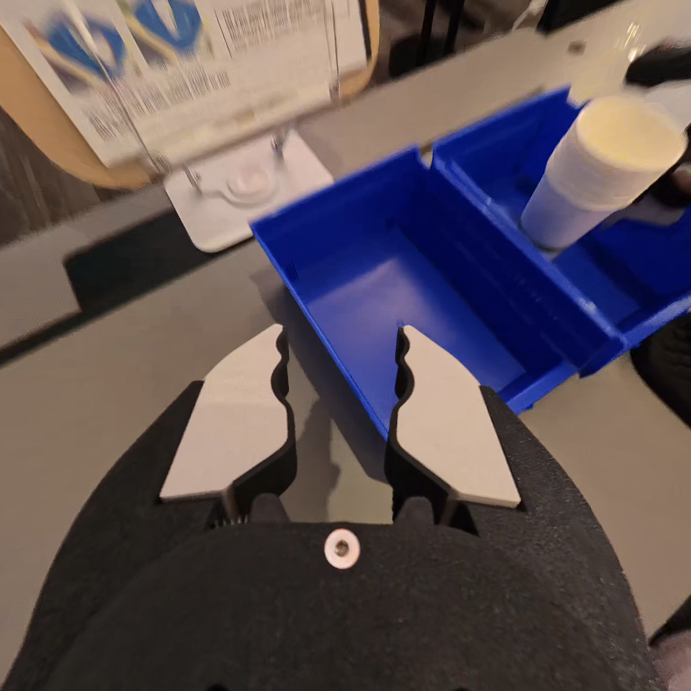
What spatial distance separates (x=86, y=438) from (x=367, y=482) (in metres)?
0.31

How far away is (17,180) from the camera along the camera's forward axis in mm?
1444

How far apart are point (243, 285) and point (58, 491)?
29.2 centimetres

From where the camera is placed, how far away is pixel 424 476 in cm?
6.6

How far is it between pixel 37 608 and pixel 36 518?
1.254 ft

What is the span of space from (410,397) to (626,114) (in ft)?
1.27

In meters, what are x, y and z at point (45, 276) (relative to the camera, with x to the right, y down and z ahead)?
(-0.402, -0.093, 0.389)

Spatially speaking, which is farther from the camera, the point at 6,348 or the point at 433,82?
the point at 433,82

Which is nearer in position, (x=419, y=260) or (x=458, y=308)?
(x=458, y=308)

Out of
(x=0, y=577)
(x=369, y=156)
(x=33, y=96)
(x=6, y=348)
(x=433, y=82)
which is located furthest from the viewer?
(x=433, y=82)

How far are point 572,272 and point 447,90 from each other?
1.319ft

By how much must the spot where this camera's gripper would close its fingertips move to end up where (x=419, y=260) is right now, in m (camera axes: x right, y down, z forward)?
(0.102, -0.109, 0.252)

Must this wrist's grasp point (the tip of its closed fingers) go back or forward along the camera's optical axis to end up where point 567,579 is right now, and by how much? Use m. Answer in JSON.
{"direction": "back", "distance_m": 0.095}

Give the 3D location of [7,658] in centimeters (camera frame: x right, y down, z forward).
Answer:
(-29.5, 27.2, 25.3)

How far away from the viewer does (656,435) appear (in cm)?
31.5

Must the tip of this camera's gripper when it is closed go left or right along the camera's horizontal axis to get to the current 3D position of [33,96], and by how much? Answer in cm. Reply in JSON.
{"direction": "left", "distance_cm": 23.4}

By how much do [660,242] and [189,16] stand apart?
1.765 feet

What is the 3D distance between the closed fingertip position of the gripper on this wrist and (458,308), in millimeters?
272

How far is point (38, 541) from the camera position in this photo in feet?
0.93

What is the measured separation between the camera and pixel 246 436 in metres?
0.07

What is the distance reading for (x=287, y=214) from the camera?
0.992 feet

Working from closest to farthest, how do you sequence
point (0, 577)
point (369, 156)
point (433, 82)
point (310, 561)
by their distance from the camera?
point (310, 561), point (0, 577), point (369, 156), point (433, 82)

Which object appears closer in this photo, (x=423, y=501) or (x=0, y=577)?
(x=423, y=501)

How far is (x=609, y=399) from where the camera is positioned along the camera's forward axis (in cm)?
33.0

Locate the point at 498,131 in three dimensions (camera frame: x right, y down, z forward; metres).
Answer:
(0.191, -0.268, 0.363)

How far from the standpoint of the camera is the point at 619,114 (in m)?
0.28

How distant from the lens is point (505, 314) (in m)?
0.33
